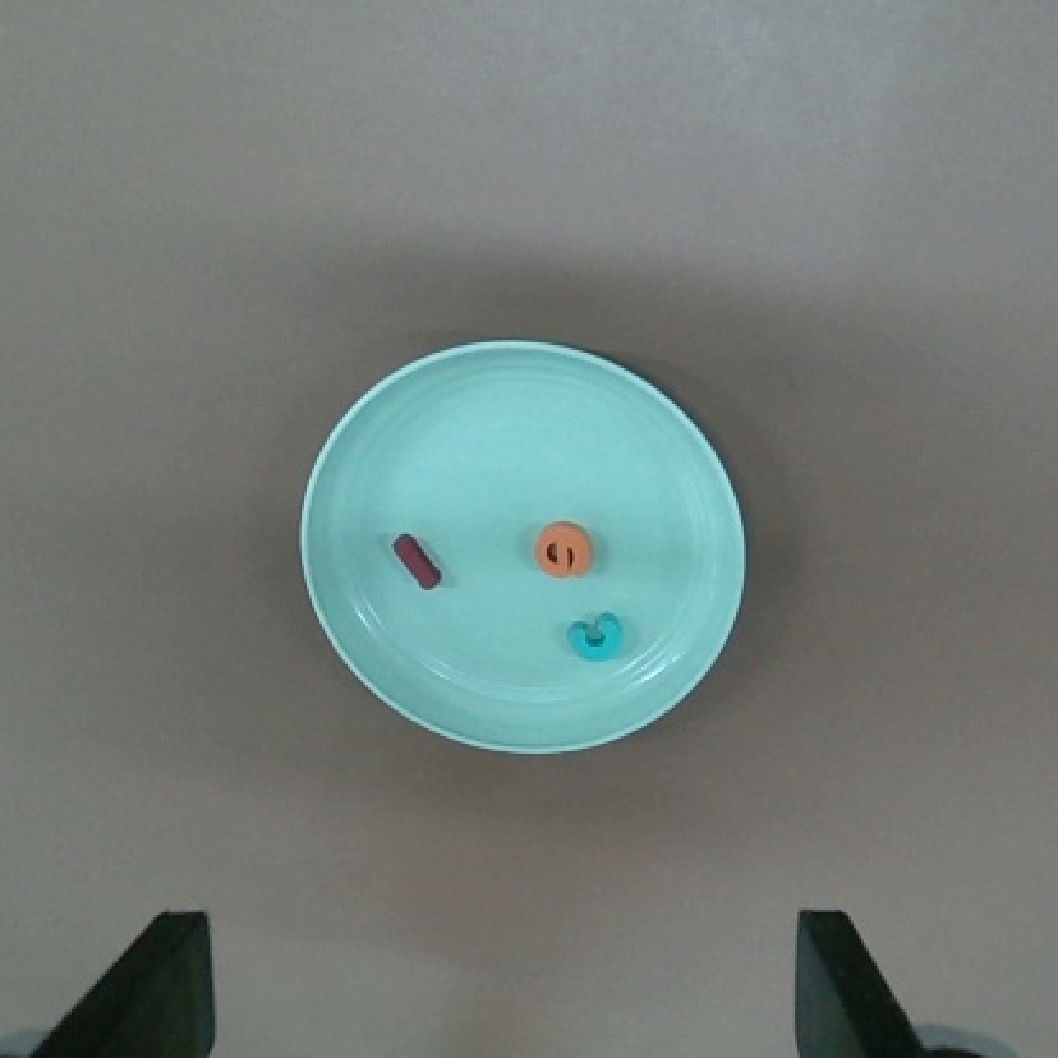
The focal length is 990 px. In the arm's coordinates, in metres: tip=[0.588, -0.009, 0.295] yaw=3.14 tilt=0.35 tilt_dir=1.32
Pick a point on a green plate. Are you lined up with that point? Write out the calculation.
Green plate: pixel (484, 443)
Where the gripper would land: (603, 419)
Offset right in the image ≈ -0.053 m
Offset up in the image ≈ -0.011 m
Image right, in the arm's axes = (cos(yaw), sin(yaw)) = (cos(3.14), sin(3.14)) = (-1.000, 0.002)
Image up, in the arm's axes = (-sin(yaw), cos(yaw)) = (-0.002, -1.000)
Move = offset right × image right + offset up × image up = -0.053 × (-1.000, 0.002) + (-0.011) × (-0.002, -1.000) = (0.053, 0.011) m
New position = tip + move = (0.588, -0.009) + (0.053, 0.011) = (0.641, 0.002) m
Length of the move = √(0.053² + 0.011²) = 0.054 m
Lined up (within 0.02 m)? 0.054 ≥ 0.02, so no
